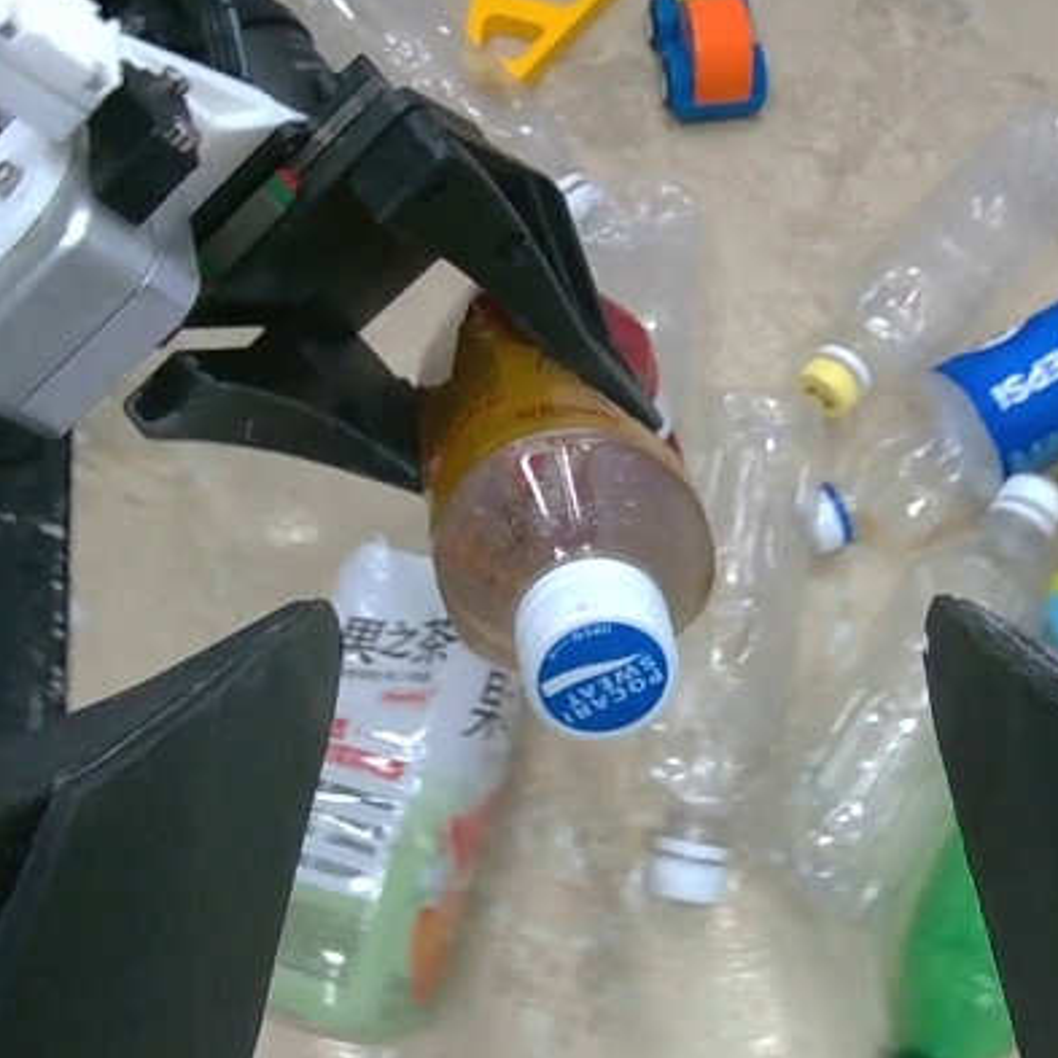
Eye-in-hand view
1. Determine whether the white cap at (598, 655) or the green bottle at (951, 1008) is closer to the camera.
The white cap is closer to the camera.
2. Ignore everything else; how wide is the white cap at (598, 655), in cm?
2.8 centimetres or so.
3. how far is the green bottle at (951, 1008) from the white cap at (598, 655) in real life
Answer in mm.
approx 275 millimetres
